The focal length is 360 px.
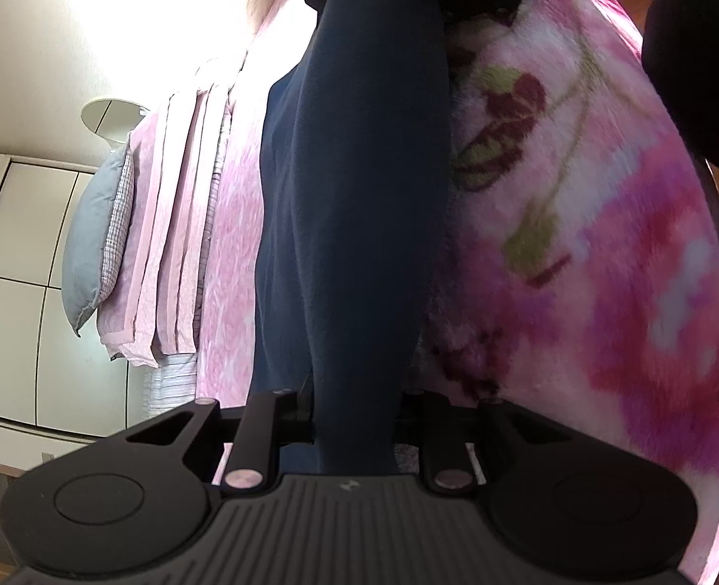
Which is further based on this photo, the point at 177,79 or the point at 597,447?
the point at 177,79

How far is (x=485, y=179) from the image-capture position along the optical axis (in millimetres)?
121

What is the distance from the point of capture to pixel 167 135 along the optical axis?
73.3 centimetres

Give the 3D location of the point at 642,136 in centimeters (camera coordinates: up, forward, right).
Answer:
(4.4, 7.1, 7.9)

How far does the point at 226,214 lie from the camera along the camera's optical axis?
0.655m

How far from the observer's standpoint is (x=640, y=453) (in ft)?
0.210

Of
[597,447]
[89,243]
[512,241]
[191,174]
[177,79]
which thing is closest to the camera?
[597,447]

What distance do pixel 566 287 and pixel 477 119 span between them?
0.248 feet

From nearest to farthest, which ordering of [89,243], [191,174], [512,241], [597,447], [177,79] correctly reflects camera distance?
1. [597,447]
2. [512,241]
3. [89,243]
4. [191,174]
5. [177,79]

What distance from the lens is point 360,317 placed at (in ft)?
0.322

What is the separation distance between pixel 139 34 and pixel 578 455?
1.545 metres

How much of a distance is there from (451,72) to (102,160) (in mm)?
2115

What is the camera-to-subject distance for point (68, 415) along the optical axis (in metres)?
1.434

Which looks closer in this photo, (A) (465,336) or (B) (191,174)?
(A) (465,336)

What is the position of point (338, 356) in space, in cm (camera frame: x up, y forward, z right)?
(-1.8, 9.9, -0.6)

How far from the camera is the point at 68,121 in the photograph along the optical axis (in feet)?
3.918

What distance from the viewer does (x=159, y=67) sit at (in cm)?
105.8

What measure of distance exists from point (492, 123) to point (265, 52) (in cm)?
80.7

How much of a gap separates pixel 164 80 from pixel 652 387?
4.846 feet

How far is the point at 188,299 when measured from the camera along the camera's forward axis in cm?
72.4

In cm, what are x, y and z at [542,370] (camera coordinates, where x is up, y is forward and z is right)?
(-2.2, 9.5, 5.4)

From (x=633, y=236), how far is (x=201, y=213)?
0.843 meters

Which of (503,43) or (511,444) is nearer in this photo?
(511,444)
